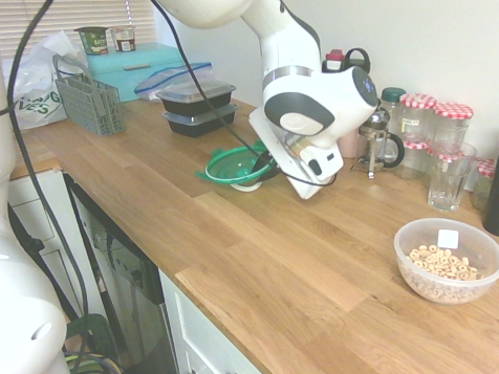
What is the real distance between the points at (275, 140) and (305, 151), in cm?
9.1
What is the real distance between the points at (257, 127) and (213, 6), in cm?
37.4
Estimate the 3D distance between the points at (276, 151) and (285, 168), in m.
0.04
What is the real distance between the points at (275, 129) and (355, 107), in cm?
19.8
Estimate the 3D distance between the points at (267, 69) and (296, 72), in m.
0.05
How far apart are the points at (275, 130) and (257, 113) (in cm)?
4.8
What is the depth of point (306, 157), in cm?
72.5
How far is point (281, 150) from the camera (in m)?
0.78
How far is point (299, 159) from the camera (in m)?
0.77
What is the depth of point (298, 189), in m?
0.80
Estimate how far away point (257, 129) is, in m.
0.80
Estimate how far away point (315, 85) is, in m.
0.60
